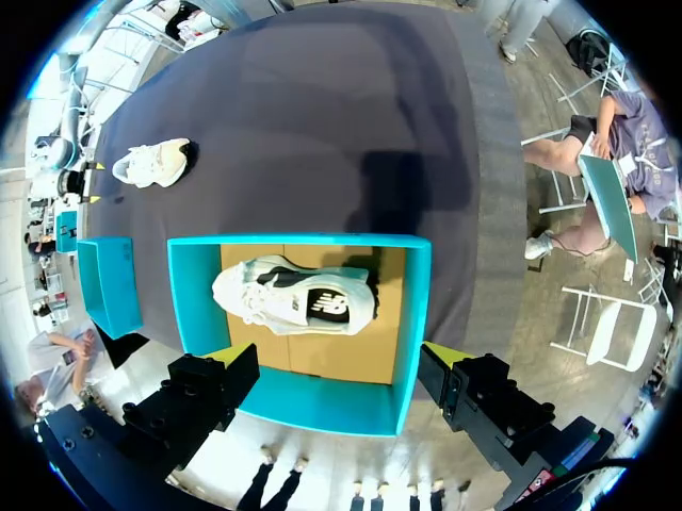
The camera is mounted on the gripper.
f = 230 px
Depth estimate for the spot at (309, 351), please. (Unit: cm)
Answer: 41.1 cm
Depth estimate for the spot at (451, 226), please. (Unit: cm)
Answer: 34.2 cm
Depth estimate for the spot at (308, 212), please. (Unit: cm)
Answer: 37.7 cm
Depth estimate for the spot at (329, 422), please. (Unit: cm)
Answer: 30.1 cm
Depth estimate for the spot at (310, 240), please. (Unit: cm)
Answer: 24.0 cm
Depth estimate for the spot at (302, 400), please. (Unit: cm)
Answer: 34.9 cm
